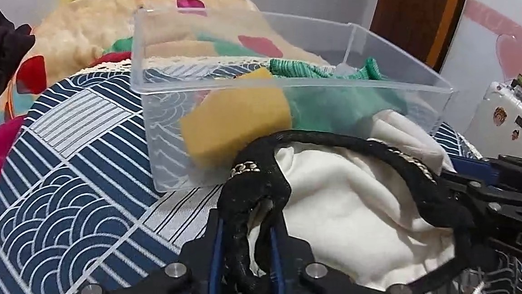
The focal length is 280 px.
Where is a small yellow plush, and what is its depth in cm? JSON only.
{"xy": [228, 119], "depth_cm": 13.4}
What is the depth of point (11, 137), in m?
0.322
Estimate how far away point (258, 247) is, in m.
0.108
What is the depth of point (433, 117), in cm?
20.3
